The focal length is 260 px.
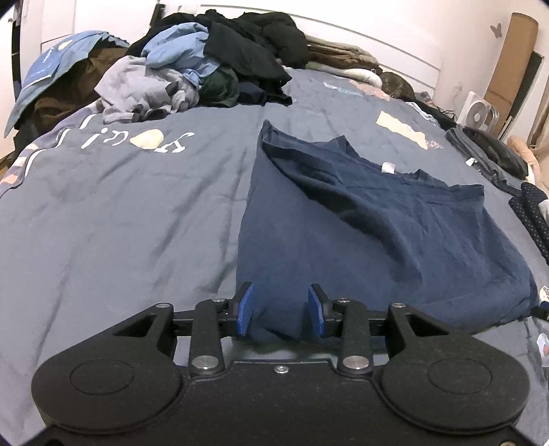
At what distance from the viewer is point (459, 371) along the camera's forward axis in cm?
4.7

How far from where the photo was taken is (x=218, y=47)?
455mm

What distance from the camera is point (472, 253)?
0.320 m

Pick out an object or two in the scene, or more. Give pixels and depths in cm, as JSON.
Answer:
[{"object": "white fan", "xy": [479, 115], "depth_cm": 136.8}, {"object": "bed", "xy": [120, 223], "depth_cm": 23.8}]

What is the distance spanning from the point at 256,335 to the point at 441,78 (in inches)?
85.53

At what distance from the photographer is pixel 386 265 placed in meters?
0.261

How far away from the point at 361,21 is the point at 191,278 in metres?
1.792

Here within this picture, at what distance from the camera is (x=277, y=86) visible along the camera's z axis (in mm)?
610

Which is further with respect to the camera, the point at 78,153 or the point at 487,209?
the point at 487,209

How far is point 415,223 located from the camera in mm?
323

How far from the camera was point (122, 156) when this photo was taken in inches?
12.45

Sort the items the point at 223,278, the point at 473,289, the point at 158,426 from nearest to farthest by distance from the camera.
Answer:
1. the point at 158,426
2. the point at 223,278
3. the point at 473,289

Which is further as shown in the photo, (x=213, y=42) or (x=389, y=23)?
(x=389, y=23)

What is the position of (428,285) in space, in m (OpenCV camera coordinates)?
(0.170, 0.068, 0.257)

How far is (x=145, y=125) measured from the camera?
39.5cm

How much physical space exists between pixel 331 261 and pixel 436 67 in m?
2.009

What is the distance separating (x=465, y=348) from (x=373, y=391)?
0.110 feet

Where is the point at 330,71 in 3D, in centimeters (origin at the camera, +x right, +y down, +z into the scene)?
(26.5, -83.7, 118.3)
